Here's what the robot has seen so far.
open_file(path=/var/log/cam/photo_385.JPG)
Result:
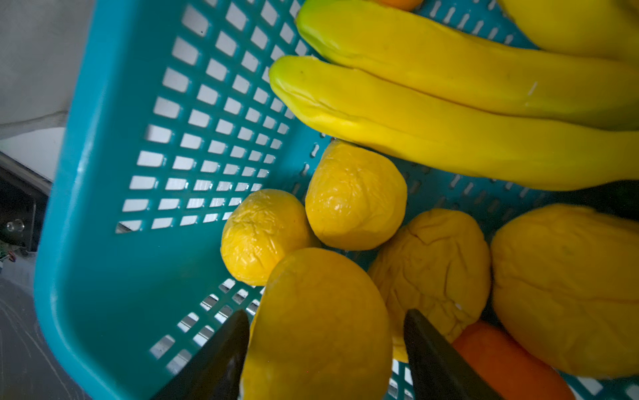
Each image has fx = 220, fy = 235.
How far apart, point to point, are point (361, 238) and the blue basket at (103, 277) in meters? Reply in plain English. Straight line: 0.119 meters.
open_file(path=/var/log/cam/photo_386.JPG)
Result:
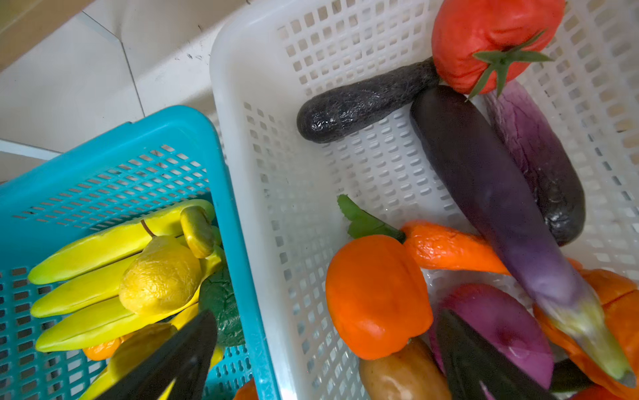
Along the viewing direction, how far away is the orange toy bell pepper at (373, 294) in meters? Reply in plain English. Roughly 0.132 meters from the viewpoint.
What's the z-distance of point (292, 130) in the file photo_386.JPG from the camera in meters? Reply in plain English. Approximately 0.199 meters.
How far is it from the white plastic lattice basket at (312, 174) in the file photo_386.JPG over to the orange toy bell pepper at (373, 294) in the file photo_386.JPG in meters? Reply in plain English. Close to 0.116 meters.
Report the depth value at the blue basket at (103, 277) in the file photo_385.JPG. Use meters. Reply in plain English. The blue basket at (103, 277) in the file photo_385.JPG sits about 0.100 meters away.
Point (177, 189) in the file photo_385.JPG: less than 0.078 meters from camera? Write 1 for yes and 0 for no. 0
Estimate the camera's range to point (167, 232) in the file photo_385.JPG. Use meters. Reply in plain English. Estimated at 0.118 meters.
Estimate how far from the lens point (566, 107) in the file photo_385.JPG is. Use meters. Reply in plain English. 0.097 meters.
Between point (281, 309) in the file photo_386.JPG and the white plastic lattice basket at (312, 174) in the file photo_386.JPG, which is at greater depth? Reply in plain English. Farther: the white plastic lattice basket at (312, 174) in the file photo_386.JPG
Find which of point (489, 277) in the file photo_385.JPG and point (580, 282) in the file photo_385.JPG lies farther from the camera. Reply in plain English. Farther: point (489, 277) in the file photo_385.JPG
